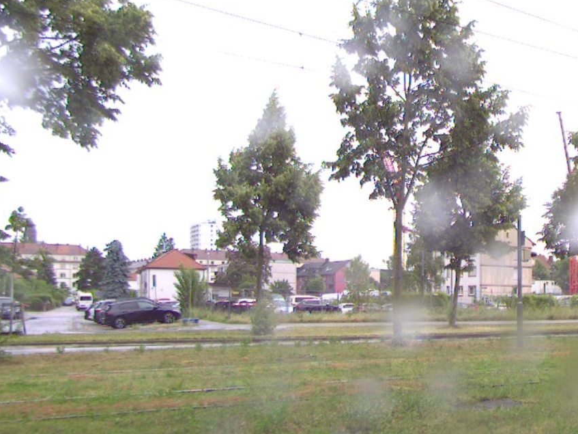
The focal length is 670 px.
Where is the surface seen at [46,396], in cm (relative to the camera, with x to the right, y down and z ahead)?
(-271, 198, 807)

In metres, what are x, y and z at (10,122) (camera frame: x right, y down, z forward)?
(-5.73, -1.84, 15.69)

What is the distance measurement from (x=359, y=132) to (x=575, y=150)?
31.8 feet

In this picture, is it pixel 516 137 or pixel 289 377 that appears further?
pixel 516 137

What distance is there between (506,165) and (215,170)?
13771 millimetres

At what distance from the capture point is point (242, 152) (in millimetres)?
30616

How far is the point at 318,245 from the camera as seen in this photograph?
30648 millimetres

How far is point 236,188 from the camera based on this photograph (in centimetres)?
2751

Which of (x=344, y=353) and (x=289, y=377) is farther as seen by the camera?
(x=344, y=353)

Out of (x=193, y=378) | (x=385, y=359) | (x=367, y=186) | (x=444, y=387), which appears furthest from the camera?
(x=367, y=186)

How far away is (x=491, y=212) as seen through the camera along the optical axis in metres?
32.3

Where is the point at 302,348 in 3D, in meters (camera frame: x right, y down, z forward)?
(0.30, 2.73, 14.55)

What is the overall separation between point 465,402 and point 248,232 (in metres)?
20.9

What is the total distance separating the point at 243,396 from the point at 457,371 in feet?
12.0

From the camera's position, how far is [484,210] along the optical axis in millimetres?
32326

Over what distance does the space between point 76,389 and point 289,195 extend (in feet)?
71.5

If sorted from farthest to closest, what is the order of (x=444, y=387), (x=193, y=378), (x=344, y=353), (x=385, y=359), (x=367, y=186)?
1. (x=367, y=186)
2. (x=344, y=353)
3. (x=385, y=359)
4. (x=193, y=378)
5. (x=444, y=387)

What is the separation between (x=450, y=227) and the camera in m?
32.9

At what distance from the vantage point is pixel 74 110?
14917 millimetres

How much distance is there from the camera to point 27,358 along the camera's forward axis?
13480mm

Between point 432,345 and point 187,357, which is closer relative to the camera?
point 187,357

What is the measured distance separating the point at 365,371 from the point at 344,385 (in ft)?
5.12

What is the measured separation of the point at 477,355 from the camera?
12232 millimetres
